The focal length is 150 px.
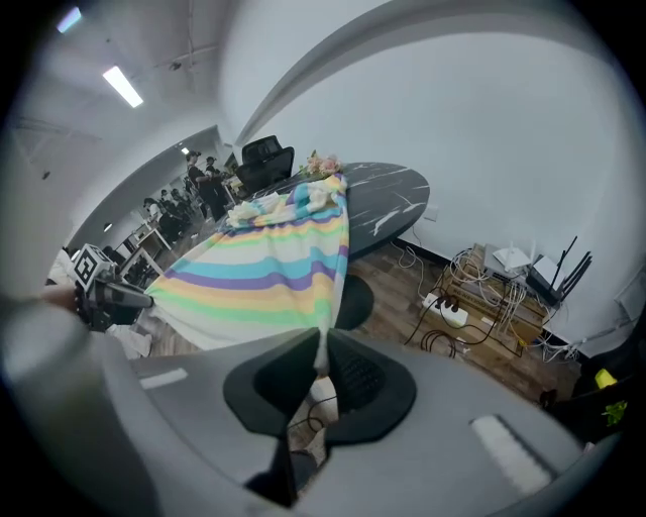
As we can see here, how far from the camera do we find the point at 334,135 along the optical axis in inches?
40.46

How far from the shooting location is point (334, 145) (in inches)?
43.15

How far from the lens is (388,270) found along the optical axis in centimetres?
105.7

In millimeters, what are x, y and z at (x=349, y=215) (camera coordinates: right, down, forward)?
(48, -79, 307)

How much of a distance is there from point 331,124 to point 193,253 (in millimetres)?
1267

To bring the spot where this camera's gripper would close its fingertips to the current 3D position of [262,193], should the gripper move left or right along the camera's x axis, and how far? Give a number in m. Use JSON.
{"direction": "left", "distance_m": 0.312}

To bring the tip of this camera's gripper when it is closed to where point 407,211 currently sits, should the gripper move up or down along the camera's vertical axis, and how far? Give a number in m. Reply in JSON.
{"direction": "up", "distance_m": 0.134}

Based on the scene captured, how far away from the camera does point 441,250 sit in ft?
2.917

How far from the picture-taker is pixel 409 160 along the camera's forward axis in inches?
29.08

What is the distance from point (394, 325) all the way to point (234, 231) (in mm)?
862

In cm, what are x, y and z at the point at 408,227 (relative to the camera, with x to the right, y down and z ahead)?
(14.4, -4.6, 24.8)

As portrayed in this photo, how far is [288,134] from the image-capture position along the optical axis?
1445 millimetres

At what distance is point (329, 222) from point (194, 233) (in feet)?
14.547

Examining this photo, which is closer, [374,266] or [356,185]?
[356,185]

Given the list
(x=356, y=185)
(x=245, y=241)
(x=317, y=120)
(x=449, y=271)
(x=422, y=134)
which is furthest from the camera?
(x=317, y=120)

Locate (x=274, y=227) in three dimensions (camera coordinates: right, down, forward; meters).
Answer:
(-0.110, -0.054, 0.307)

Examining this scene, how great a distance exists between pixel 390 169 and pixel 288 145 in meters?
1.597

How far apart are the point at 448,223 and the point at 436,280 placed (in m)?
0.374

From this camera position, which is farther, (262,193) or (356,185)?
(262,193)

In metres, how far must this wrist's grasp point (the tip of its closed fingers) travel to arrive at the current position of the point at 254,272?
0.148

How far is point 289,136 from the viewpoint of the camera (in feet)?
4.755

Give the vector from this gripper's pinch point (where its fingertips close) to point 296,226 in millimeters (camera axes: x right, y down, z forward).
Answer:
(-53, -106, 186)

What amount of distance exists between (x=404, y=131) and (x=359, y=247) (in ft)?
2.868

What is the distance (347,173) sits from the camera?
1.895ft

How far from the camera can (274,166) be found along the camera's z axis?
1.138 meters

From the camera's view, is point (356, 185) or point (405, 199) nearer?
point (405, 199)

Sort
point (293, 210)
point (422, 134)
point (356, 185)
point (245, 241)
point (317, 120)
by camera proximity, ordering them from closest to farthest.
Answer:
1. point (245, 241)
2. point (293, 210)
3. point (356, 185)
4. point (422, 134)
5. point (317, 120)
